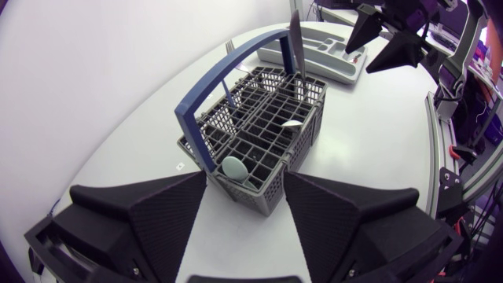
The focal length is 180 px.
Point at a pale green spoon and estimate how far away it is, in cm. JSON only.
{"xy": [234, 167], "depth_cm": 17.8}
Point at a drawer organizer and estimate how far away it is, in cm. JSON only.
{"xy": [322, 51], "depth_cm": 48.3}
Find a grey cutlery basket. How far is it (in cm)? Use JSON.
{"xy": [266, 189], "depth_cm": 17.7}
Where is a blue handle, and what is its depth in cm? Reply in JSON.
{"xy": [222, 70], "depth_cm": 16.4}
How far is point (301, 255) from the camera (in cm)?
20.9
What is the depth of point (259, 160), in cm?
21.6
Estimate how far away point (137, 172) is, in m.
0.38
